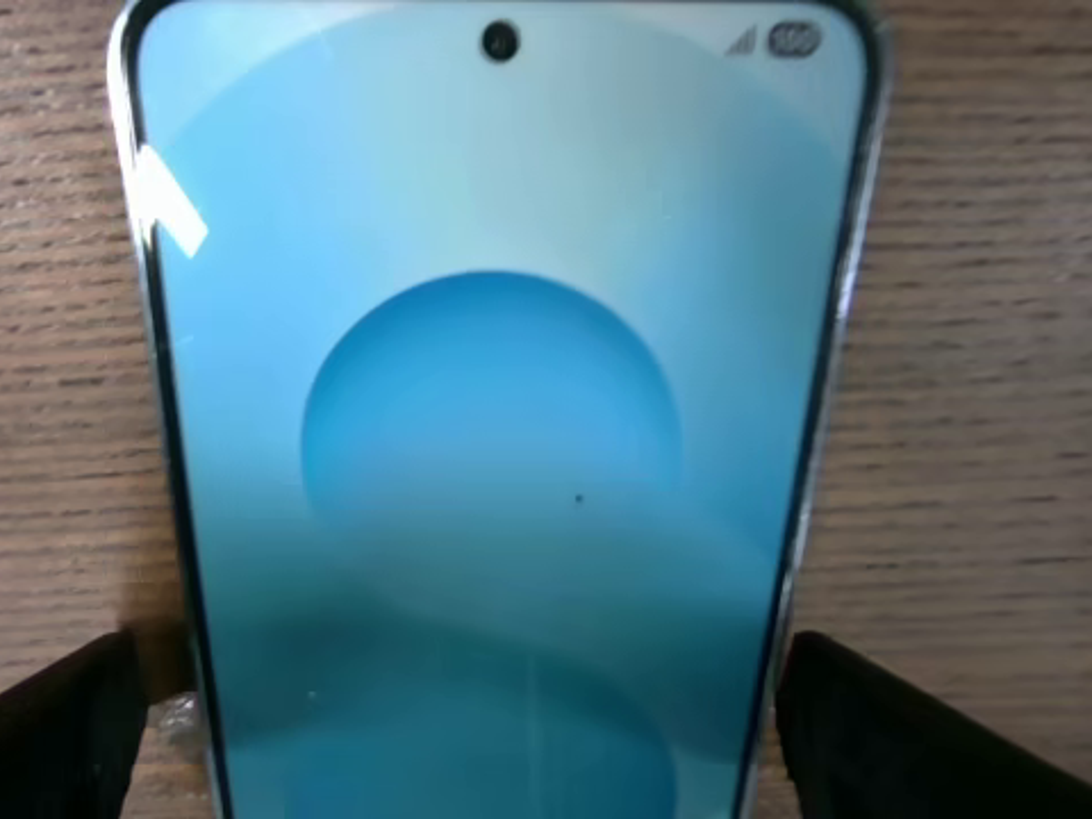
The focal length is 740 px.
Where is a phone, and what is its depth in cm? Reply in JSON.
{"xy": [499, 208], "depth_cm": 6.8}
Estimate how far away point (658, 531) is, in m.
0.08
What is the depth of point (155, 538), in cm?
9.1
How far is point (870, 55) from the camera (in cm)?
6.7
